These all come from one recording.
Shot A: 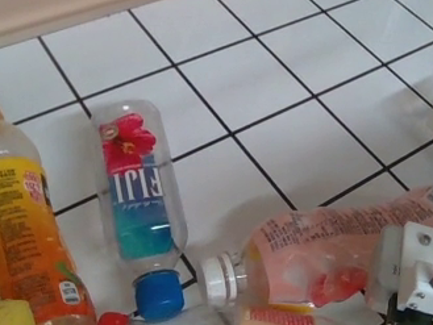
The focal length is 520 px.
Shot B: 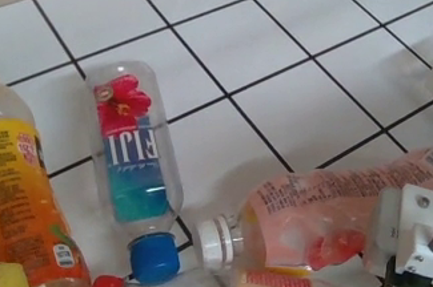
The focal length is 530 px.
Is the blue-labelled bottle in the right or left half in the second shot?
Left.

